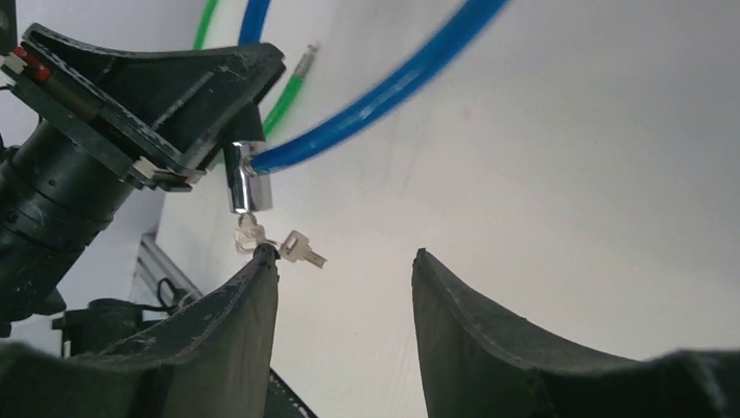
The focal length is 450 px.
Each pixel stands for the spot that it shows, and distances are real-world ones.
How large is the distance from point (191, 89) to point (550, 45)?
19.9 cm

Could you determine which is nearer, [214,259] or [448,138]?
[448,138]

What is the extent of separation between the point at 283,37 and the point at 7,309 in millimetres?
364

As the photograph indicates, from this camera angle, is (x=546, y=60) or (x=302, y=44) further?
(x=302, y=44)

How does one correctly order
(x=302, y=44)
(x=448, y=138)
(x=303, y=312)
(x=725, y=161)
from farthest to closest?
(x=302, y=44) > (x=303, y=312) > (x=448, y=138) > (x=725, y=161)

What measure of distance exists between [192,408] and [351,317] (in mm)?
293

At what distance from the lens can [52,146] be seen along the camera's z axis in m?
0.214

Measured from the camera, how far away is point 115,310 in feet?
1.475

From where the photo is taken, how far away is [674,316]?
0.654 ft

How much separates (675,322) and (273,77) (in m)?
0.233

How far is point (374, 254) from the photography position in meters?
0.339

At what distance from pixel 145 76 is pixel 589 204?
0.774 ft

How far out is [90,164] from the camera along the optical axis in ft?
0.715

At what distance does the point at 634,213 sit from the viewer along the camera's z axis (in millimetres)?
216

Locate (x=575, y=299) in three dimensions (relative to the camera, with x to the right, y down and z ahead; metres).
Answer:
(0.103, 0.046, 0.230)

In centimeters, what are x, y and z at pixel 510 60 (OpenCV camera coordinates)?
(8.5, -9.0, 27.5)

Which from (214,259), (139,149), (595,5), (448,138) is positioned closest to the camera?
(139,149)

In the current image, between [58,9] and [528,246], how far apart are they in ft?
2.270

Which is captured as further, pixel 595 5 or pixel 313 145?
pixel 595 5

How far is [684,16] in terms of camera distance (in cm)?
21.1

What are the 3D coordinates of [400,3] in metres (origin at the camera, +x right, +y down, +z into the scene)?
(0.023, -0.161, 0.353)

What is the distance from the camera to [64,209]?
0.220m

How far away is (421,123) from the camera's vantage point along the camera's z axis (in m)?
0.321
